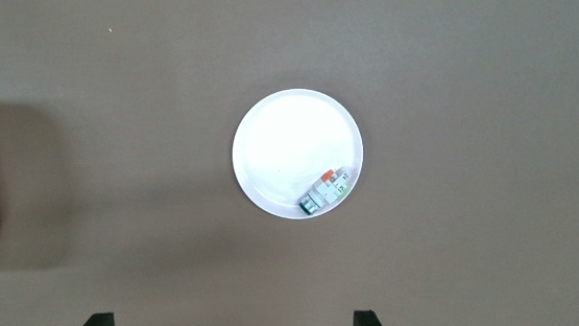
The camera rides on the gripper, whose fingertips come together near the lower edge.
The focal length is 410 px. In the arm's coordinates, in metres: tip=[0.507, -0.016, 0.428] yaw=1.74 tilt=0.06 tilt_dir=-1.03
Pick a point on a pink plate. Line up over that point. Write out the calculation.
Pink plate: pixel (285, 143)
Going straight down, the gripper lands at: (266, 171)
Error right in the image: about 0.027 m
Error up in the image: about 0.040 m
Image right, in the arm's axes = (cos(yaw), sin(yaw)) = (cos(1.74), sin(1.74)) = (-0.168, 0.986)
Image up, in the arm's axes = (-sin(yaw), cos(yaw)) = (-0.986, -0.168)
Move = error right * image right + error up * image up = 0.027 * (-0.168, 0.986) + 0.040 * (-0.986, -0.168) = (-0.044, 0.020) m
New position = tip + move = (0.507, -0.016) + (-0.044, 0.020) = (0.463, 0.004) m
Length of the move = sqrt((-0.044)^2 + 0.020^2) = 0.048 m
Lined up before moving (within 0.02 m)? 0.048 >= 0.02, so no
